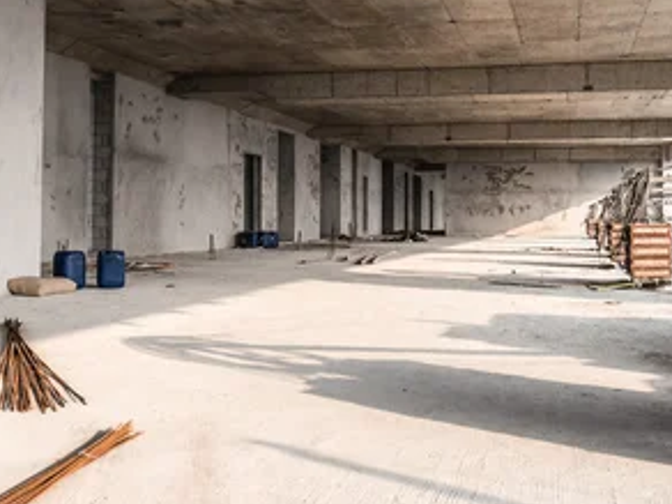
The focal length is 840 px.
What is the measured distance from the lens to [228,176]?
2362 centimetres

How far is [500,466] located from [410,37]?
12.5 meters

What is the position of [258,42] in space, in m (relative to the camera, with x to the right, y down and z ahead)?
(-1.50, -4.09, 15.97)

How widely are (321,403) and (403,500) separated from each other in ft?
5.36

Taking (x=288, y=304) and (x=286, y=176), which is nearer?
(x=288, y=304)

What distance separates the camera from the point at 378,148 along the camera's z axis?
3615cm

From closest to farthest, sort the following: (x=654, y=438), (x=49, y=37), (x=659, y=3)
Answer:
(x=654, y=438) → (x=659, y=3) → (x=49, y=37)

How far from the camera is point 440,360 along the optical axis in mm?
6535

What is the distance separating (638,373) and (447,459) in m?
2.66

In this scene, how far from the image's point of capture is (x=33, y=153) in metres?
10.5

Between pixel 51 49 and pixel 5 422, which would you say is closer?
pixel 5 422

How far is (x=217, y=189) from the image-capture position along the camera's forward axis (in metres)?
22.9

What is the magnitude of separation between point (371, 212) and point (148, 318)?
30864mm

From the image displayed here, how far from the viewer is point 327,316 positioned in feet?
29.7

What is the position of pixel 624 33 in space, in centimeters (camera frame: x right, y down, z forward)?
(524, -397, 1487)

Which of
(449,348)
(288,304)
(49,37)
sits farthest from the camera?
(49,37)

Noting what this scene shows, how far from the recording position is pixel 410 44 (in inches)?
628

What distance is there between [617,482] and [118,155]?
15.6 m

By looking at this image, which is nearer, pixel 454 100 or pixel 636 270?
pixel 636 270

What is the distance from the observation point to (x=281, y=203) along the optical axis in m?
28.5

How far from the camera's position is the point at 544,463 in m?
3.92

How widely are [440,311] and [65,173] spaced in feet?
31.6

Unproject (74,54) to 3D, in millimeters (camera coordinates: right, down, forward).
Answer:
(-5103, -3869, 16003)
